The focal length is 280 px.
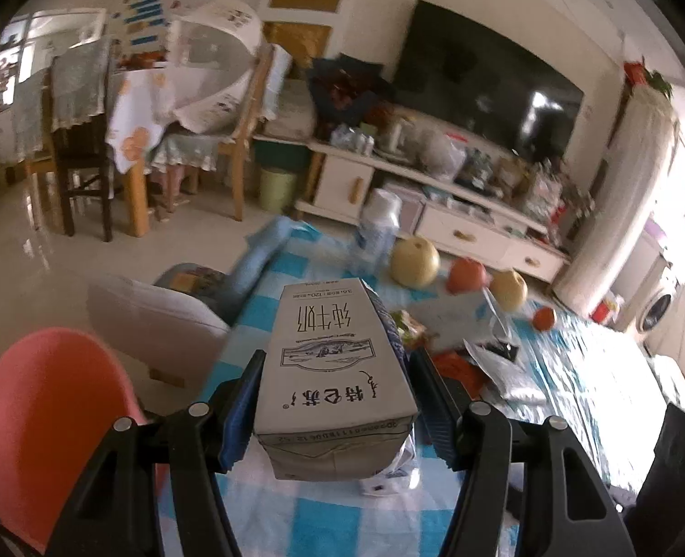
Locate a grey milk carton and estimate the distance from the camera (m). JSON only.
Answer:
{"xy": [333, 373], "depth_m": 0.095}

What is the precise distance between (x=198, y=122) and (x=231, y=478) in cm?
126.5

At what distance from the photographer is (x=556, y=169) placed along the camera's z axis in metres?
1.35

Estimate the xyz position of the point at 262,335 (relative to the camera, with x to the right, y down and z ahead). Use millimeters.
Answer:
(-90, 65, 302)

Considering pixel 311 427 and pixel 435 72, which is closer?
pixel 311 427

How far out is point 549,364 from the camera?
1.239 feet

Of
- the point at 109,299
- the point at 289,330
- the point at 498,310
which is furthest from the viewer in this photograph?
the point at 498,310

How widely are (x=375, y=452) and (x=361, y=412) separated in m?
0.02

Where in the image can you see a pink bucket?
(39, 423)

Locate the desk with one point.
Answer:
(308, 523)

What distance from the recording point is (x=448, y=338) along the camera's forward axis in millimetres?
339

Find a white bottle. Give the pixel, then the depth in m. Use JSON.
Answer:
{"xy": [378, 227], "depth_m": 0.390}

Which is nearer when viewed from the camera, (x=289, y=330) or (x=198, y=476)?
(x=198, y=476)

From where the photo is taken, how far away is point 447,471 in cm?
21.5

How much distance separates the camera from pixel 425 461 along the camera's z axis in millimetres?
223

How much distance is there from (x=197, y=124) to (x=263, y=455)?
4.137 feet

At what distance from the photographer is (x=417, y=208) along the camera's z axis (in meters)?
1.35

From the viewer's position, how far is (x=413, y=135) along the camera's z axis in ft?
4.29

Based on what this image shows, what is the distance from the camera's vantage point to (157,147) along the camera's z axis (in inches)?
39.81

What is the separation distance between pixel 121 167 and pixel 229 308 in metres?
1.02

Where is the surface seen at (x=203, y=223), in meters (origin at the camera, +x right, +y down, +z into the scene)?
(-0.707, -0.284, 1.287)
